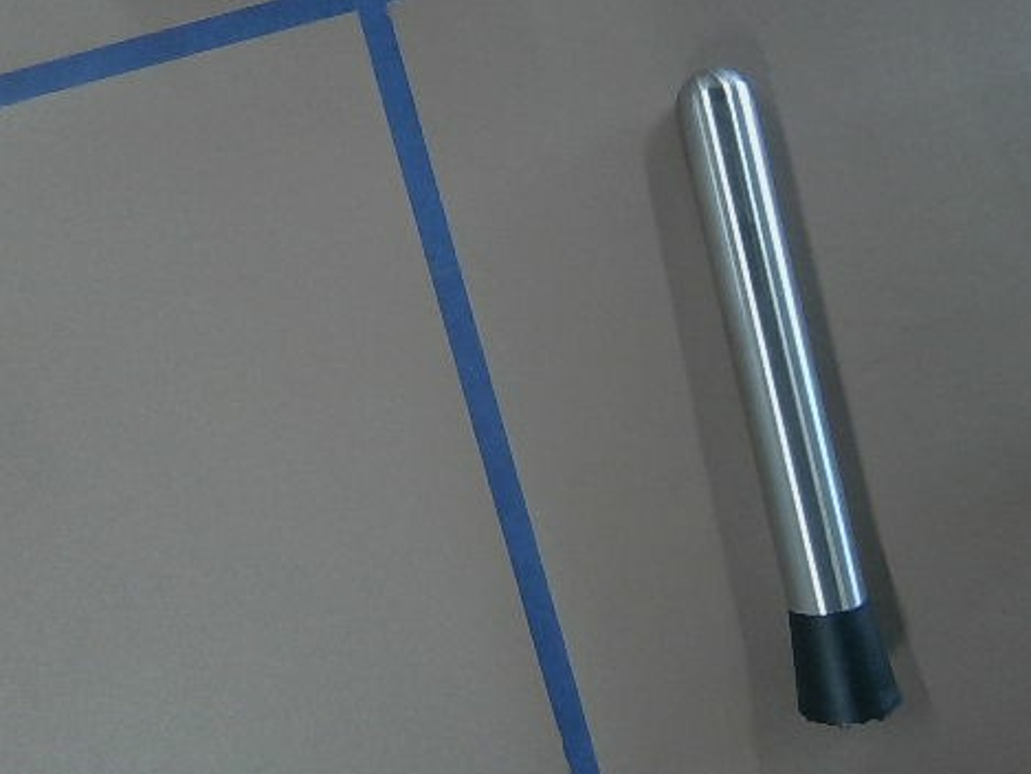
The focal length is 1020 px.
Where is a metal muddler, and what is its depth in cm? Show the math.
Position in the image: (847, 684)
Endpoints: (696, 77), (854, 722)
Size in the image = √((854 − 696)² + (722 − 77)²) = 664 px
Real size ≈ 21.1 cm
Distance = focal length × real size / size in the image = 1020 × 21.1 / 664 = 32.4 cm
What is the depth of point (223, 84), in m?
0.33
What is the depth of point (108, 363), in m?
0.33
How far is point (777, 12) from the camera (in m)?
0.33
